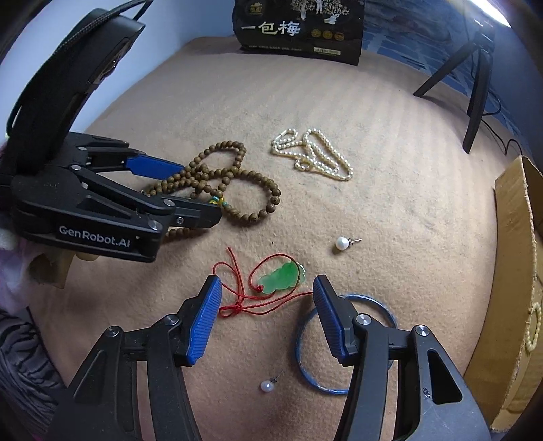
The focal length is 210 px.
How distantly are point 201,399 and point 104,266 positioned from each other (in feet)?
0.492

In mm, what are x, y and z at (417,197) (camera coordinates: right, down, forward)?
(129, -24, 144)

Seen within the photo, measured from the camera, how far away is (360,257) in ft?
0.434

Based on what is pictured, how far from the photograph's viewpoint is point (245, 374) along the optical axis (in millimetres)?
110

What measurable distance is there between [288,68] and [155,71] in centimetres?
34.5

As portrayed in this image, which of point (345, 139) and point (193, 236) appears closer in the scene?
point (193, 236)

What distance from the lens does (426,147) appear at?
167mm

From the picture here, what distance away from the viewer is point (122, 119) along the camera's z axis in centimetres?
26.9

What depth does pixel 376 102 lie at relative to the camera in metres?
0.204

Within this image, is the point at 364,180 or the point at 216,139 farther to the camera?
the point at 216,139

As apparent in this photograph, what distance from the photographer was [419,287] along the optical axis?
115mm

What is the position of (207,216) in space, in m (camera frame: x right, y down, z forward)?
(-0.041, -0.006, 0.139)

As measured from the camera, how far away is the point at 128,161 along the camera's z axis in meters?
0.140

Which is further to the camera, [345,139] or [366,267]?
[345,139]

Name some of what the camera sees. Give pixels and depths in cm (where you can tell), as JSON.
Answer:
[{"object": "jade pendant", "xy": [282, 278], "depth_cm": 13.2}, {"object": "red cord", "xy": [238, 307]}]

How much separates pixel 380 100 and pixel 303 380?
0.307 metres

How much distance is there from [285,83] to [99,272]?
0.318 meters

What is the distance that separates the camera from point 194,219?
12.5cm
